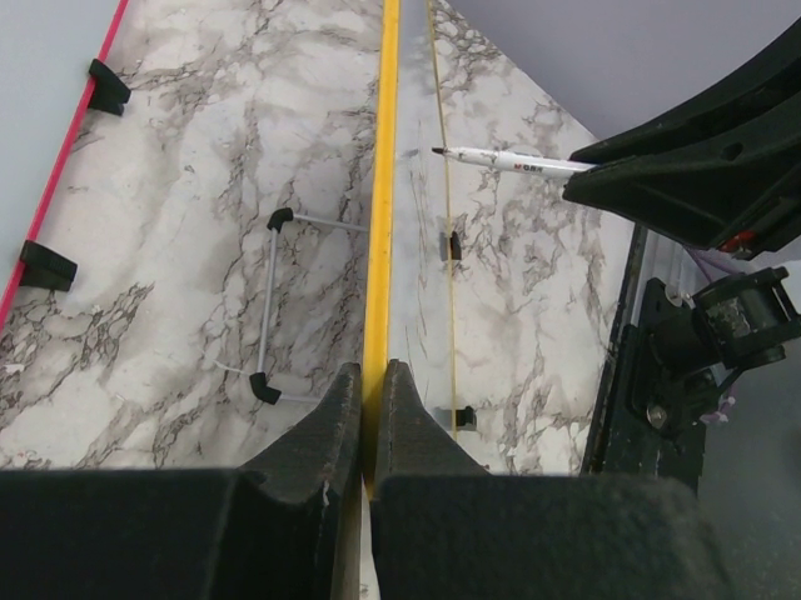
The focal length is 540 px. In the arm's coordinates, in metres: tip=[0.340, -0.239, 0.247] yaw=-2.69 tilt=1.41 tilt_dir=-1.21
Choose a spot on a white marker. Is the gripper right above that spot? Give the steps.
White marker: pixel (506, 161)
Where the gripper would land: (215, 504)
Gap right in the picture ≈ 0.089 m
Gap up in the picture ≈ 0.149 m
Picture right, in the arm's axes = (cos(yaw), sin(yaw)) = (cos(-2.69), sin(-2.69)) = (-0.900, -0.436)
Picture up, in the arm's axes = (-sin(yaw), cos(yaw)) = (0.436, -0.900)
Move = gap right * picture right + gap up * picture up = 0.089 * (-0.900, -0.436) + 0.149 * (0.436, -0.900) = (-0.015, -0.173) m
New position = tip + move = (0.340, -0.239) + (-0.015, -0.173) = (0.325, -0.412) m
Length of the move = sqrt((-0.015)^2 + (-0.173)^2) = 0.174 m
Lined up (within 0.02 m)? 0.174 >= 0.02, so no
